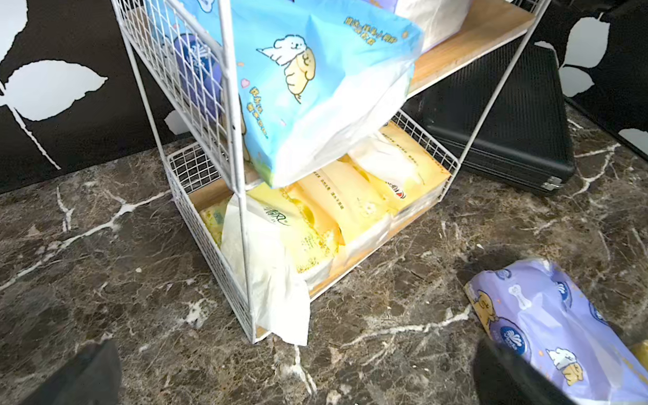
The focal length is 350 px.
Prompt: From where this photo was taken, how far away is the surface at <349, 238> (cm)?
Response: The surface at <349, 238> sits about 38.2 cm away.

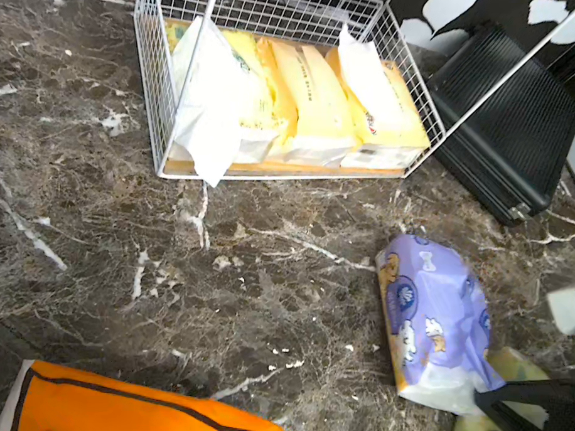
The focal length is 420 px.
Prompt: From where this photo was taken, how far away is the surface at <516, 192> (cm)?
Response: The surface at <516, 192> sits about 52.9 cm away.

